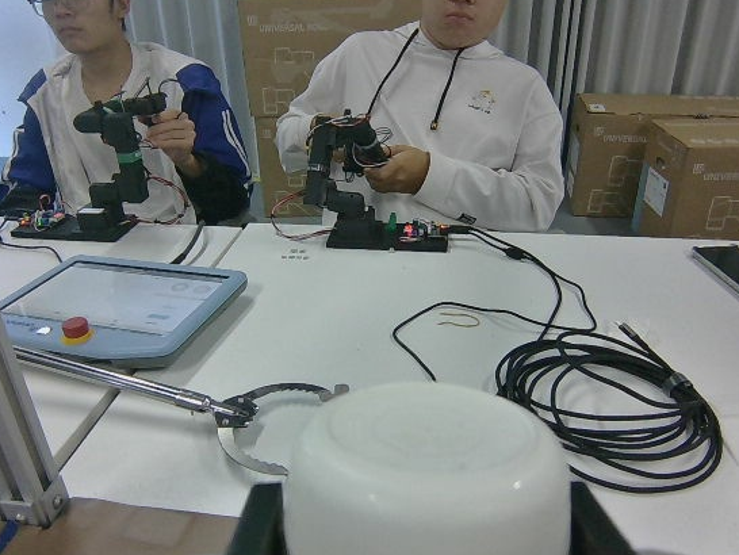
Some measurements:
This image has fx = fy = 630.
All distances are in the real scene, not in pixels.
Measure point [340, 299] to point [621, 414], straight line. Round it.
Answer:
around 39 cm
Measure point [334, 393] to point [695, 256], straight line. Round it.
Answer:
around 63 cm
Measure point [62, 221] to point [179, 478], straight line. Round it.
Answer:
around 70 cm
Who's farther from the camera here, point [695, 256] or point [621, 414]?
Answer:
point [695, 256]
How far is point [340, 299] from where the picture was taken? Round it.
Answer:
around 88 cm
Check whether the distance from the camera to point [334, 393] is below 40 cm. Write 1 for yes and 0 for no.
Answer:
0
From the camera's viewpoint, is point [62, 221] closer in than point [596, 539]? Write 1 for yes and 0 for no.
Answer:
0
